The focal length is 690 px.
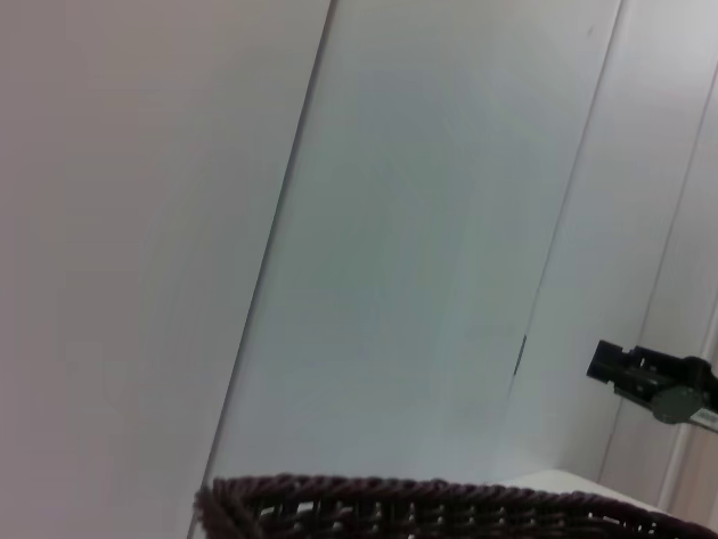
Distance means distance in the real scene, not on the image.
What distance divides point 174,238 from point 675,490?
40.41 inches

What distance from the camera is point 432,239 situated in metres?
0.555

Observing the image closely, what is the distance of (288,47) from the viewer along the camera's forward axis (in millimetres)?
408

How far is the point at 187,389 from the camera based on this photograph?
44.2cm

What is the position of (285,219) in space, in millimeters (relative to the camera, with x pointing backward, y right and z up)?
(-449, -48, 33)

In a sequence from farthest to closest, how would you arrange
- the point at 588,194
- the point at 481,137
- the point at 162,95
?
the point at 588,194, the point at 481,137, the point at 162,95

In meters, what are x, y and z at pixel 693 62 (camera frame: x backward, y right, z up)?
(-0.815, 0.386, 0.240)

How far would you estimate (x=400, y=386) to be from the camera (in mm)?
586

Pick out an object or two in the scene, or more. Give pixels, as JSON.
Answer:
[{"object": "small black fixture", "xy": [652, 380]}]

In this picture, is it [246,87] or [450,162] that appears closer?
[246,87]

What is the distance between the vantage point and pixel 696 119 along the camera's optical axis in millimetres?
863

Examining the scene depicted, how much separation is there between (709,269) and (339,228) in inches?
30.32

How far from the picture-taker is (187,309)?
0.423m

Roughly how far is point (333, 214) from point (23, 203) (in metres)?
0.198

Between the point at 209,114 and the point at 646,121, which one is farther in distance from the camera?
the point at 646,121

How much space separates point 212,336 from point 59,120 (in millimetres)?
163

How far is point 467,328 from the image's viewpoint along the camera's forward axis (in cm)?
62.8

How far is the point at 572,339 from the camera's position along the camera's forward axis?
0.802 metres
